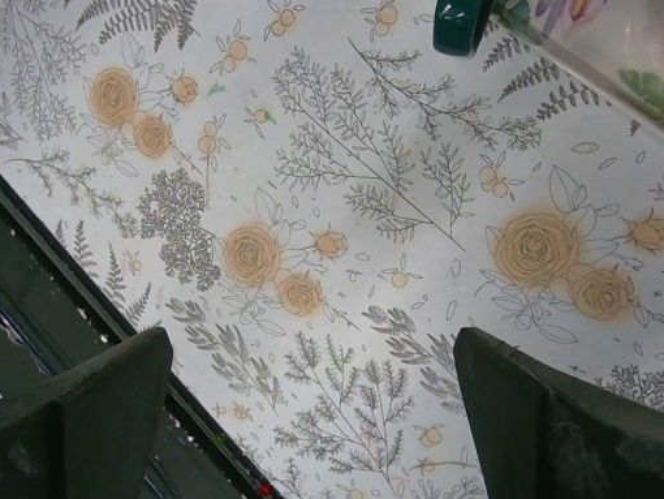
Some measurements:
How far apart are the spot at pixel column 67, row 136 and the spot at pixel column 76, row 22 in real space, point to point? Use centimeters.

7.7 centimetres

How far apart are the spot at pixel column 556, row 179 and the spot at pixel column 128, row 426 in real space, point to point? Use centimeters.

24.5 centimetres

How far apart are the spot at pixel column 297, row 317 and the spot at pixel column 177, row 396 in real space, point to point? Use centimeters.

11.6 centimetres

i need the depth for the spot at pixel column 67, row 136
Use centimeters.

36.6 centimetres

Which object, the spot at pixel column 128, row 426 or the spot at pixel column 177, row 396, has more distance to the camera?

the spot at pixel column 177, row 396

